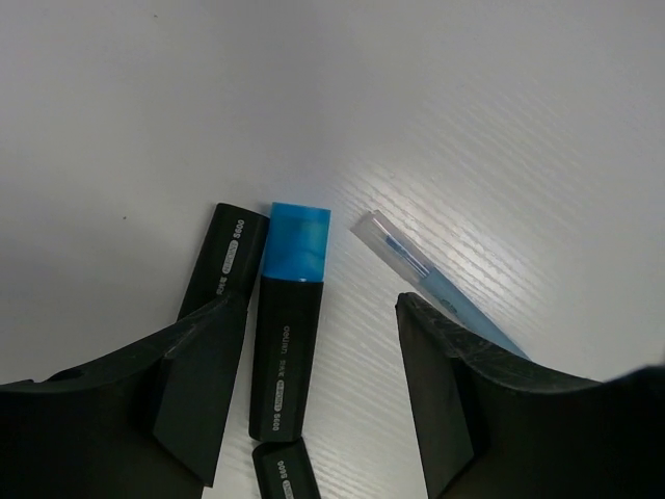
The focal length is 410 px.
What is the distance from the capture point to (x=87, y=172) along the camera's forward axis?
16.8 centimetres

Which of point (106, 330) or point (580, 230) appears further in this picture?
point (580, 230)

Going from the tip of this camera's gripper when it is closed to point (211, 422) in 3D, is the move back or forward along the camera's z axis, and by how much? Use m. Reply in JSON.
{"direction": "back", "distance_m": 0.040}

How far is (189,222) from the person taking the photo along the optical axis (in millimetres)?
177

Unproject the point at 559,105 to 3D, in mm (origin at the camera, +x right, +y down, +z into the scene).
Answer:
(117, -78, 210)

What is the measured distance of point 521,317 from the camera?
0.21m

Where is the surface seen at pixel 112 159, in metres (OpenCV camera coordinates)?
(-0.094, -0.040, 0.170)

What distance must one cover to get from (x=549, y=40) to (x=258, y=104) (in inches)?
6.04

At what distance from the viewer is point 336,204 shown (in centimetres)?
18.9

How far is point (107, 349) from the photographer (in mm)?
172

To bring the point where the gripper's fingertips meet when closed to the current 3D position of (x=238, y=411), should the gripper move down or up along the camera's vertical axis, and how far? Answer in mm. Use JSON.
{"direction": "down", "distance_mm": 54}

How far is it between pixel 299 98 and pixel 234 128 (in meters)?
0.03

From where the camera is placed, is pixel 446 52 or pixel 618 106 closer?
pixel 446 52

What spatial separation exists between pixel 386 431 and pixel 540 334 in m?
0.10

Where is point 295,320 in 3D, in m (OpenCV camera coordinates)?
(-0.017, 0.028, 0.173)

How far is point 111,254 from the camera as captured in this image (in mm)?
171

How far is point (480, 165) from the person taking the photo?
202 mm

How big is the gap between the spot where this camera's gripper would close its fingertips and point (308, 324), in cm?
3.0

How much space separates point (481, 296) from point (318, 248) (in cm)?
9.0

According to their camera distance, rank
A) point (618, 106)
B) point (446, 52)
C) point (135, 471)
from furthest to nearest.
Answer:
point (618, 106) > point (446, 52) > point (135, 471)

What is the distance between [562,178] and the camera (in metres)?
0.21

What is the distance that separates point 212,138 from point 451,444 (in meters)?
0.15

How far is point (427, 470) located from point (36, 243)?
0.558ft

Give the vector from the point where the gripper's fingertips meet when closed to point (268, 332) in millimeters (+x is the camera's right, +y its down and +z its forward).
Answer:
(-22, 16, 23)

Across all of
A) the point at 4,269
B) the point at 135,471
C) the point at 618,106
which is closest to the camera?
the point at 135,471

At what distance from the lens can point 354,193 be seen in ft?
0.62
